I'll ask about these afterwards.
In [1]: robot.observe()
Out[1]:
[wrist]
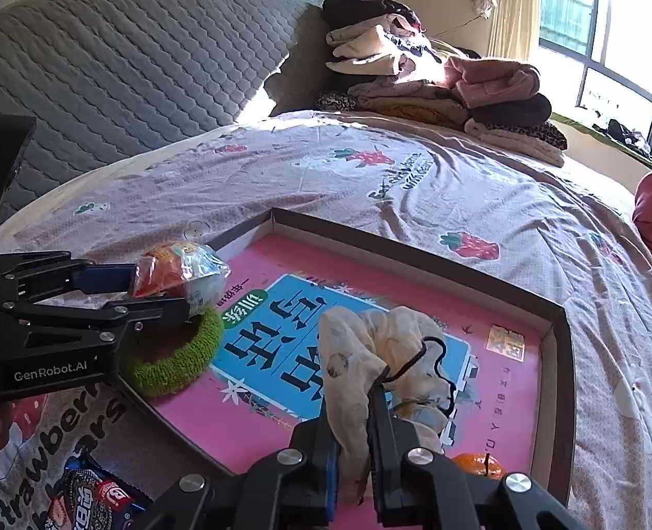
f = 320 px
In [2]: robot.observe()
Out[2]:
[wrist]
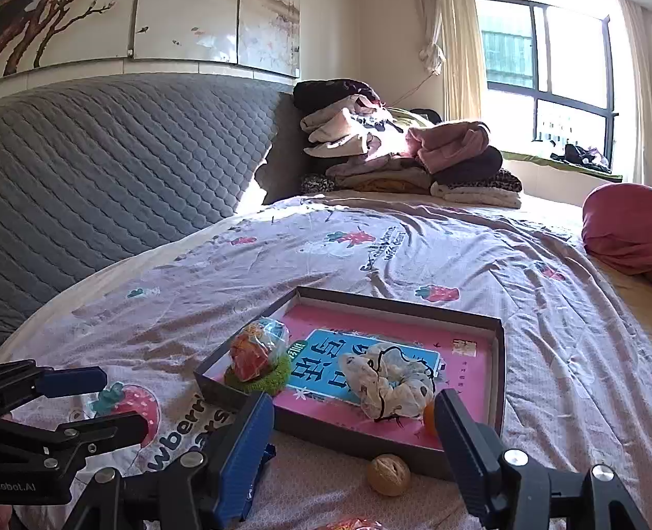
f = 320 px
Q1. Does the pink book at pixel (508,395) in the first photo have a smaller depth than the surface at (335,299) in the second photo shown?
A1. Yep.

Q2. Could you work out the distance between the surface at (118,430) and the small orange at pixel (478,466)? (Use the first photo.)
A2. About 8.0 inches.

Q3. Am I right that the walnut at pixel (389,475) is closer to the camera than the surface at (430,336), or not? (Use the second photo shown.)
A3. Yep.

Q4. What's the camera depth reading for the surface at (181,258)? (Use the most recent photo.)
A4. About 28.3 inches.

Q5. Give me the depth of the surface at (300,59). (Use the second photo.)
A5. About 70.3 inches.

